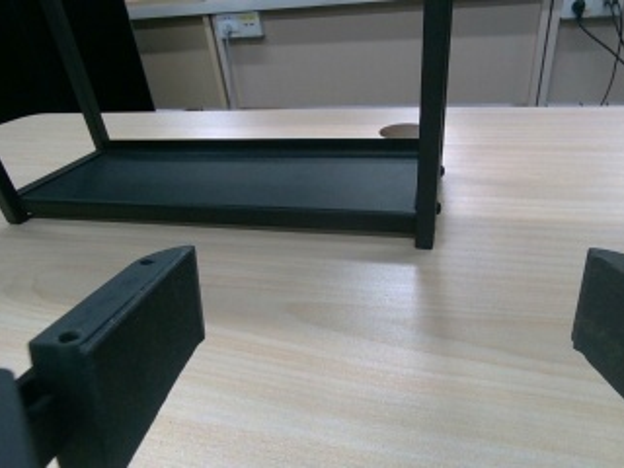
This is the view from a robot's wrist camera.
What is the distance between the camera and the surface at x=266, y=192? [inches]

14.3 inches.

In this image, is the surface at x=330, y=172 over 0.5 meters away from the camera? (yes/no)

No.

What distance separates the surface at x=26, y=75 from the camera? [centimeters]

126.9 centimeters.

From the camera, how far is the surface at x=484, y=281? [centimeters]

23.5 centimeters.

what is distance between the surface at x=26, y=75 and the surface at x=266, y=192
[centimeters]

125.6 centimeters.

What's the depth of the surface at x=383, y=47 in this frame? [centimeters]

146.8 centimeters.

